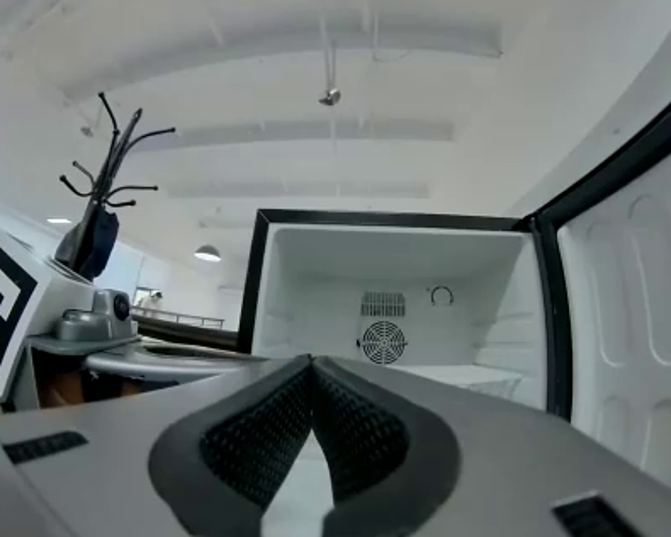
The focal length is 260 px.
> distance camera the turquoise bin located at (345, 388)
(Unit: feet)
no turquoise bin visible
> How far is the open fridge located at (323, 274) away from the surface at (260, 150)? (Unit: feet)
13.2 ft
